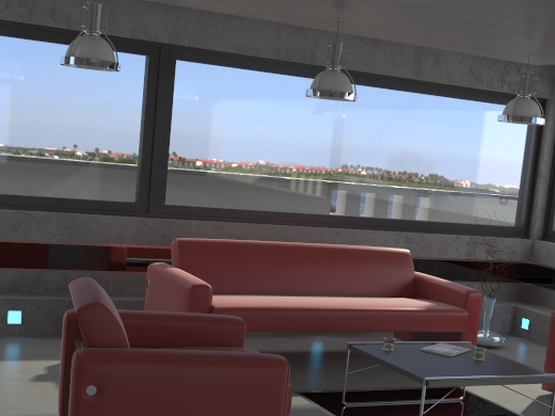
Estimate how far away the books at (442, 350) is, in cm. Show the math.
Opposite edges: (422, 346), (468, 352)
Real span ≈ 31.9 cm
Span in pixels = sqrt((468 - 422)^2 + (352 - 346)^2) = 46 px
Focal length ≈ 950 px
Depth = focal length * real span / span in pixels = 950 * 31.9 / 46 = 658.8 cm
